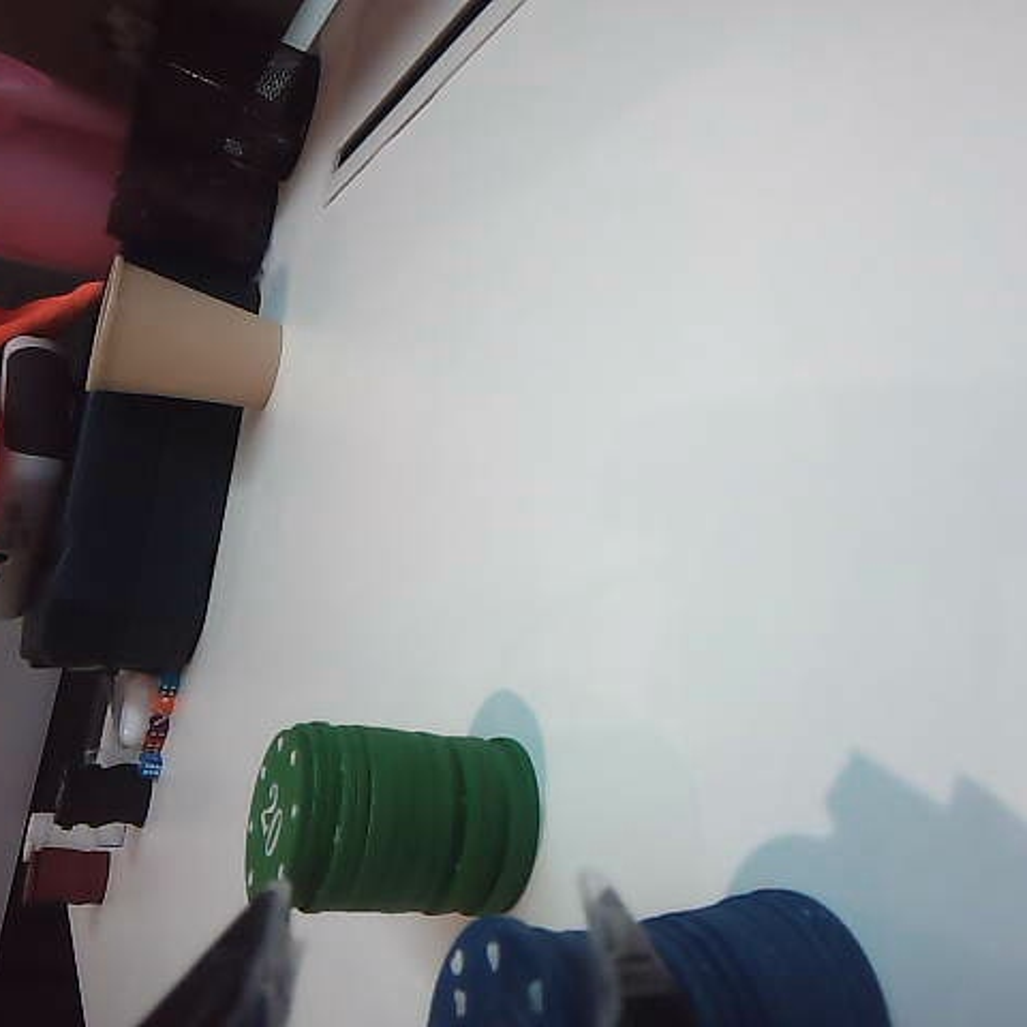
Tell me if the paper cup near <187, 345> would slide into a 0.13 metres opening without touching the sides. Yes
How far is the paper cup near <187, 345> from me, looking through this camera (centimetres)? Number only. 52.5
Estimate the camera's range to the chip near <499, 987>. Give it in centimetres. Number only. 11.9
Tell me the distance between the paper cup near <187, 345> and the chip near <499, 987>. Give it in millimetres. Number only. 468
